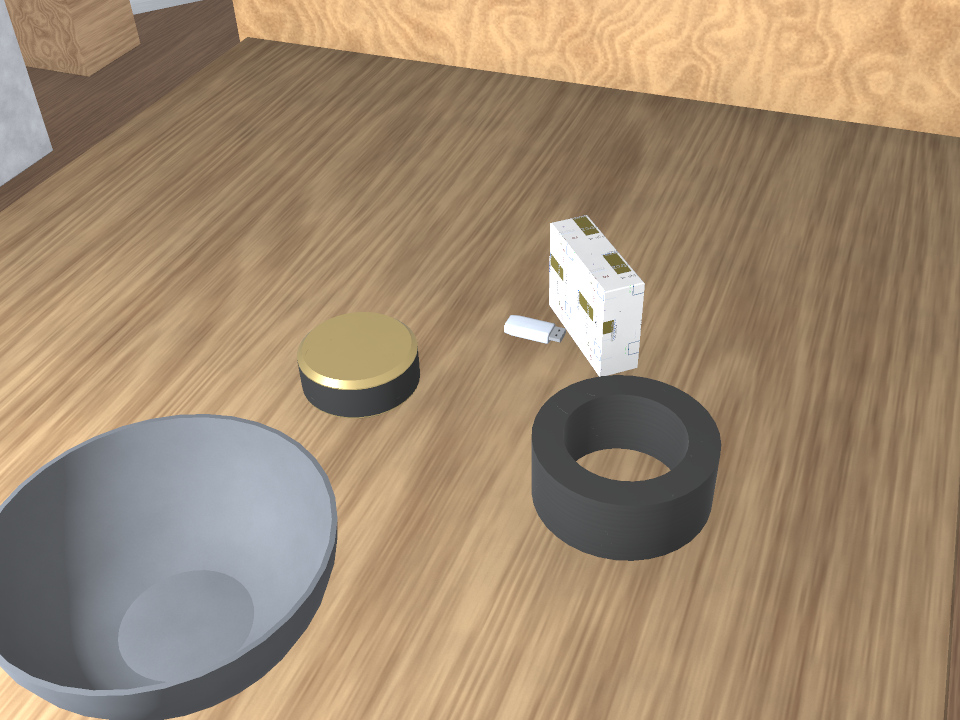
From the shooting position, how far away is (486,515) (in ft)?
2.120

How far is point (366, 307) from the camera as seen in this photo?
2.686 feet

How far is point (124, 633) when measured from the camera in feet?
1.907

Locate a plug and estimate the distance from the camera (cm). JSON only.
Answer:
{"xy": [533, 329], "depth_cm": 77.5}

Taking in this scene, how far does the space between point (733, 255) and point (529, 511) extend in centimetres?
33.2

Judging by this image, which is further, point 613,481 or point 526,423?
point 526,423

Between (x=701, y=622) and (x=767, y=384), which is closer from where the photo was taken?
(x=701, y=622)

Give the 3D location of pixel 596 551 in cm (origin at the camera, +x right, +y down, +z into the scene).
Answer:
(6.9, 11.4, 61.6)

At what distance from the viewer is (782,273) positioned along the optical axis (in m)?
0.837

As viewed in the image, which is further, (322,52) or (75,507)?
(322,52)

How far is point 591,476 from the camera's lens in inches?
23.75

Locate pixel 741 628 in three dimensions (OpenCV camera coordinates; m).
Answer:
(0.146, 0.150, 0.576)

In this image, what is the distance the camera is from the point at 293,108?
3.598 feet

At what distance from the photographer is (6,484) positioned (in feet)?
2.230

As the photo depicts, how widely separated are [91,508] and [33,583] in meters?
0.054

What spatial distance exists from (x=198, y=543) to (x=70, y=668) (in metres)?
0.103

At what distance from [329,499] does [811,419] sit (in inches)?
13.49

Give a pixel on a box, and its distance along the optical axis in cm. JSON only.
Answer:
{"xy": [595, 295], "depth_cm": 71.3}

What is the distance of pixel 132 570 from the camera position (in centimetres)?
61.0
